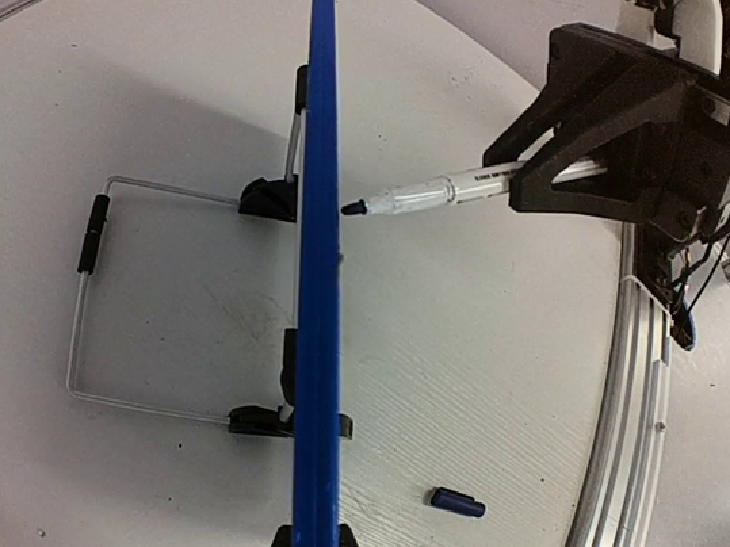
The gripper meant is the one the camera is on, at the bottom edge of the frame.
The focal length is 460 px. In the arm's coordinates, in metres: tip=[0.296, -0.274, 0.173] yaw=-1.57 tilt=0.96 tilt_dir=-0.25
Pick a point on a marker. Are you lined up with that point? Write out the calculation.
Marker: at (463, 186)
Where the gripper would land if it went straight down: (220, 527)
Error right in the image ≈ 0.039 m
Error up in the image ≈ 0.096 m
Image right, in the arm's axes = (cos(yaw), sin(yaw)) = (cos(-1.57), sin(-1.57)) = (0.001, -1.000)
Image up, in the arm's axes = (-sin(yaw), cos(yaw)) = (1.000, 0.001)
Move = error right * image right + error up * image up = 0.039 * (0.001, -1.000) + 0.096 * (1.000, 0.001) = (0.096, -0.039) m
New position = tip + move = (0.296, -0.274) + (0.096, -0.039) = (0.392, -0.313) m
Distance to move = sqrt(0.096^2 + (-0.039)^2) = 0.104 m
Lined up (within 0.02 m)? 0.104 >= 0.02, so no
